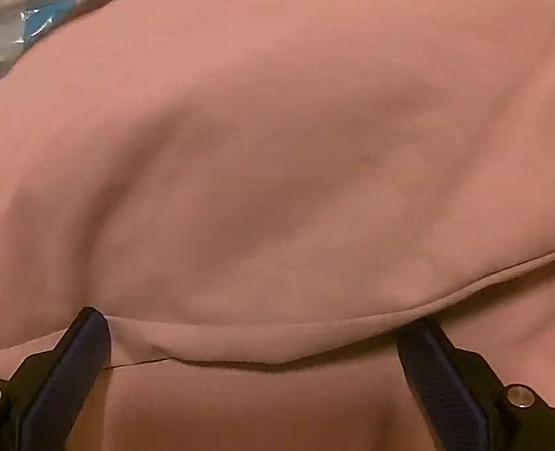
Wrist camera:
- Point (132, 311): more than 50 mm from the lens or not?
- Yep
- Range to point (479, 256)?
- 91 mm
- What's the depth to point (263, 379)?
- 108 mm
